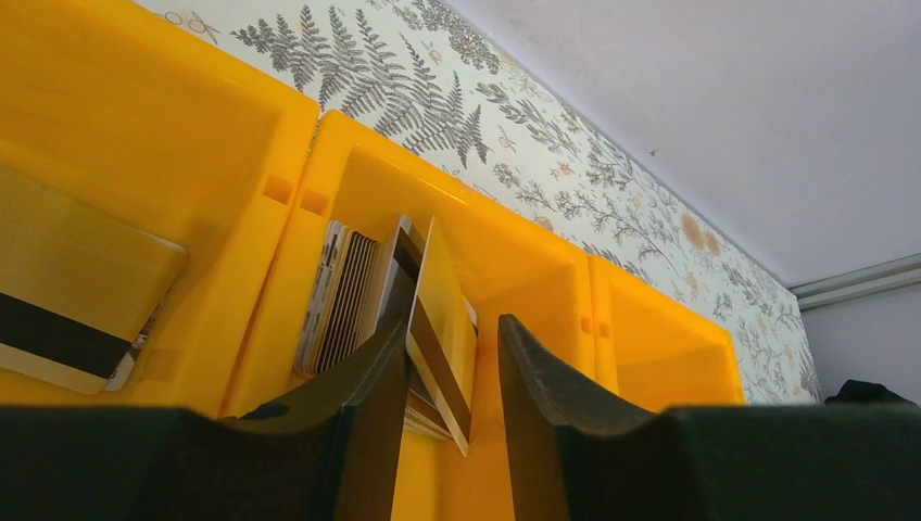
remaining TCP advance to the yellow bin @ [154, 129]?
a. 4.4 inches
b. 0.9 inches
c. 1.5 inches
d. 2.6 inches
c

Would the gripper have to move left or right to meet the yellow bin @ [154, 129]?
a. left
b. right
a

